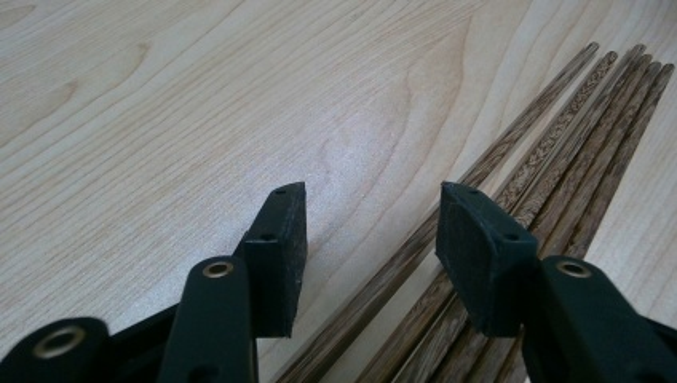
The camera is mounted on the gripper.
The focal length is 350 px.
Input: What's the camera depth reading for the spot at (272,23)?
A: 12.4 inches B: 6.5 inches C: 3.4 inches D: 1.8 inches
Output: B
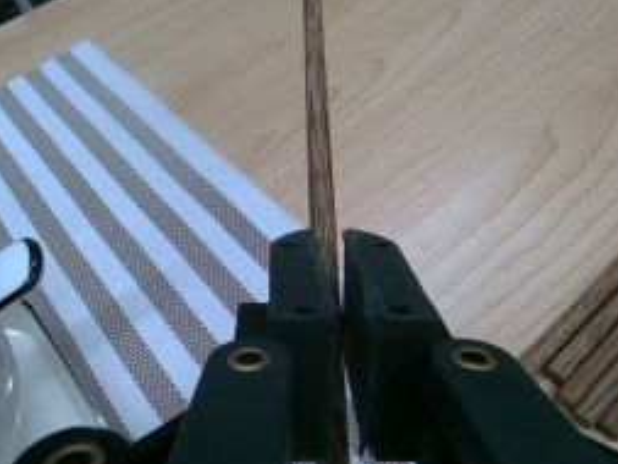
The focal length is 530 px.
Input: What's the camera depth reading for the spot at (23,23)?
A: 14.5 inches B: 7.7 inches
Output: A
